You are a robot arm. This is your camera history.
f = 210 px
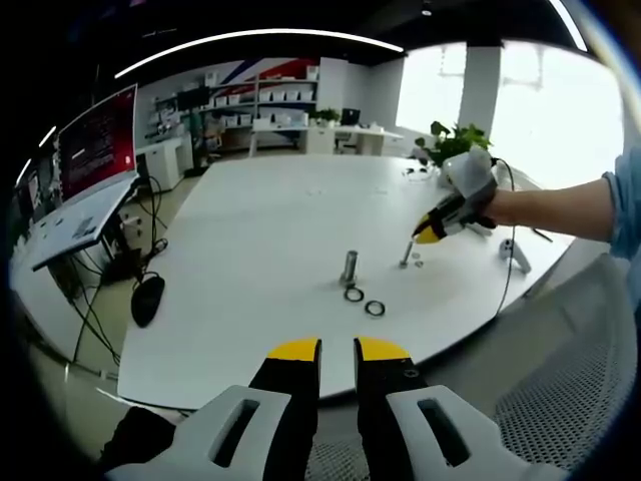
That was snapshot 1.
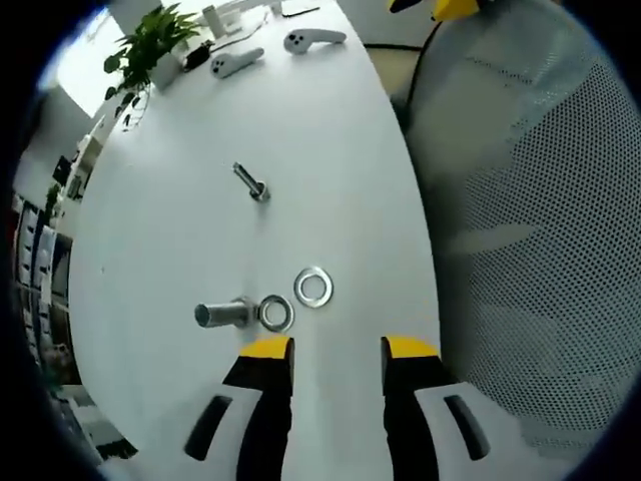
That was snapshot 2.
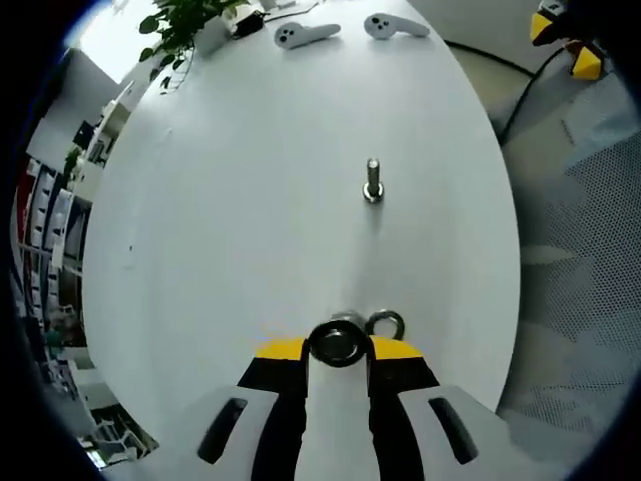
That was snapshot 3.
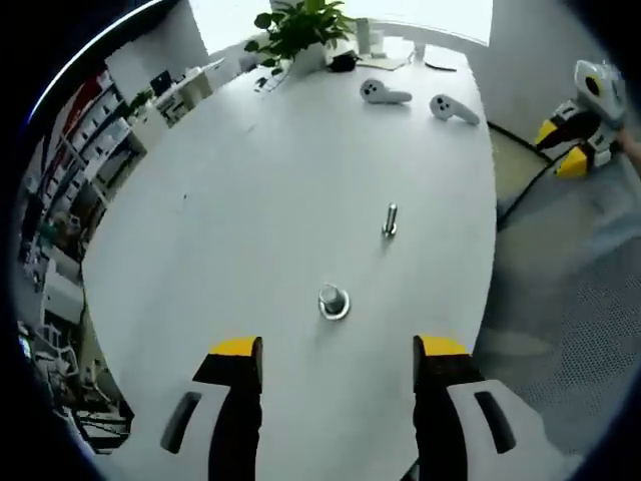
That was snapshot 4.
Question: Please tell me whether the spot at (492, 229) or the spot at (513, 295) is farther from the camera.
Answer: The spot at (492, 229)

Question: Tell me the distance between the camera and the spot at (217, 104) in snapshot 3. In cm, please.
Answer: 29cm

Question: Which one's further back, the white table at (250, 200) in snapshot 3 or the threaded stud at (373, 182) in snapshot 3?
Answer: The white table

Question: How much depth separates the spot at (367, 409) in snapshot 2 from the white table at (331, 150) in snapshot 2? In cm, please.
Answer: 7cm

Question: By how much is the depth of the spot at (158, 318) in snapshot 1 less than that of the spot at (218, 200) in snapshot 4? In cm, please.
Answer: 10cm

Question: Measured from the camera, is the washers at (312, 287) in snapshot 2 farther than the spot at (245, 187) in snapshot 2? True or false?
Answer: False

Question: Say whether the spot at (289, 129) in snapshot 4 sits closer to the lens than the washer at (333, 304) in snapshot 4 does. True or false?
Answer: False

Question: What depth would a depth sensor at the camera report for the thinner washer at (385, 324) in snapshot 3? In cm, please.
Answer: 18cm

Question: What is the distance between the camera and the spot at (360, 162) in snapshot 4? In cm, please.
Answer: 35cm

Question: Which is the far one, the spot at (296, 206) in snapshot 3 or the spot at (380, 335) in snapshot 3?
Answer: The spot at (296, 206) in snapshot 3

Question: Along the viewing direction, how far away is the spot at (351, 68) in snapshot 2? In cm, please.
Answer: 27cm

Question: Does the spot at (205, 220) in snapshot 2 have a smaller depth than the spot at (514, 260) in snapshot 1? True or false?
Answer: True

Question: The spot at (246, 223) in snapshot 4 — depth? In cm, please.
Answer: 32cm

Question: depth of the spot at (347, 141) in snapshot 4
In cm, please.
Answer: 39cm

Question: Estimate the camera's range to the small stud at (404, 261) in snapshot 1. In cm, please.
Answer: 43cm

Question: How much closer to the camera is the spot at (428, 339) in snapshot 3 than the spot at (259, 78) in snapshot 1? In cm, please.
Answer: 393cm

